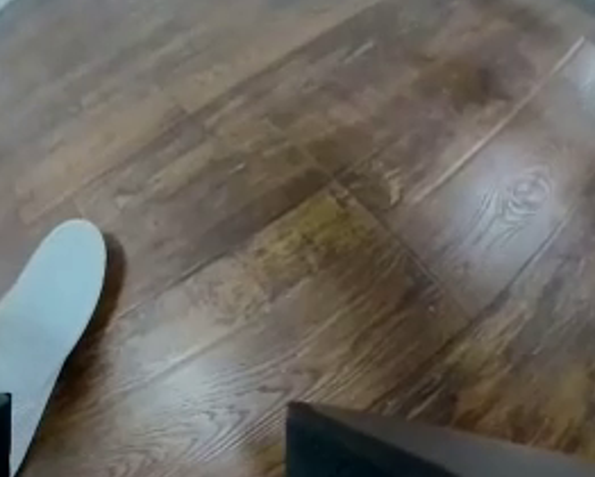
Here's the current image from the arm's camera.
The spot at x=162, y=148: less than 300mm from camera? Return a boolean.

False

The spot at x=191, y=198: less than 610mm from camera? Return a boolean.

True

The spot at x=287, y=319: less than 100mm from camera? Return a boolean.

False

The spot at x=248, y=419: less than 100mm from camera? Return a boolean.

False

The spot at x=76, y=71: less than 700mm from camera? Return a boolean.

True

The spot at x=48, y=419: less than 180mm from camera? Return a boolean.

False

